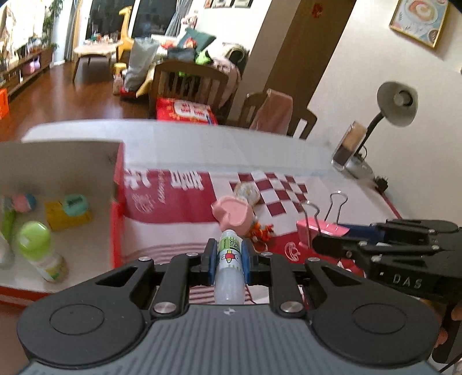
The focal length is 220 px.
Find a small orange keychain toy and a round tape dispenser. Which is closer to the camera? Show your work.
Small orange keychain toy: pixel (263, 231), depth ≈ 35.7 cm
Round tape dispenser: pixel (247, 192), depth ≈ 41.3 cm
Comparison: 35.7 < 41.3
Answer: small orange keychain toy
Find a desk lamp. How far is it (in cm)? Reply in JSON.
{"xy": [397, 104], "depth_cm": 45.4}
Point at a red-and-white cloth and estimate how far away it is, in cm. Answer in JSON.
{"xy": [173, 202], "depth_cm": 35.9}
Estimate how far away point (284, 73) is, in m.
2.006
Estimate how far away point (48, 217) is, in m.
0.221
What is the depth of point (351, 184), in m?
0.624
